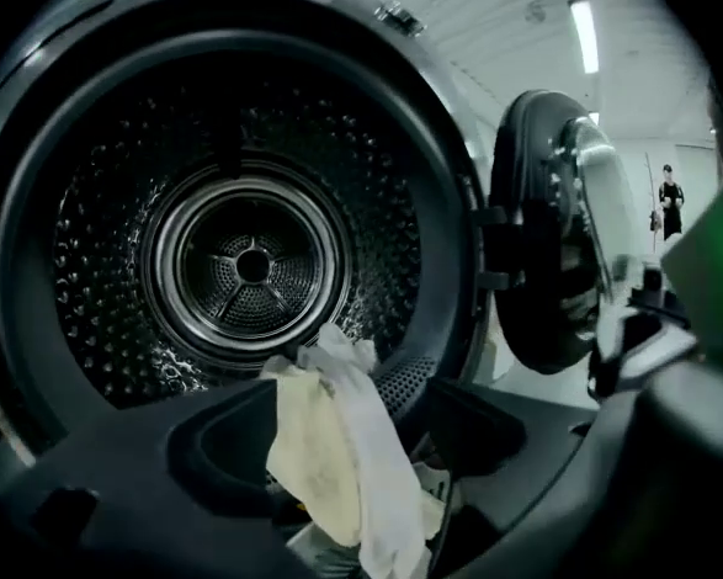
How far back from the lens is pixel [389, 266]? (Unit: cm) About 43.6 cm
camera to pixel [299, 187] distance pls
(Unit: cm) About 48.2 cm
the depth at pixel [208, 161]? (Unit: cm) About 33.1 cm
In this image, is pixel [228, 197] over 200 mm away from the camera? Yes
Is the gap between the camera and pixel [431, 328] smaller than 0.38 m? Yes
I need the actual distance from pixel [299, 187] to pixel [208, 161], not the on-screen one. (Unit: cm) About 25.8 cm
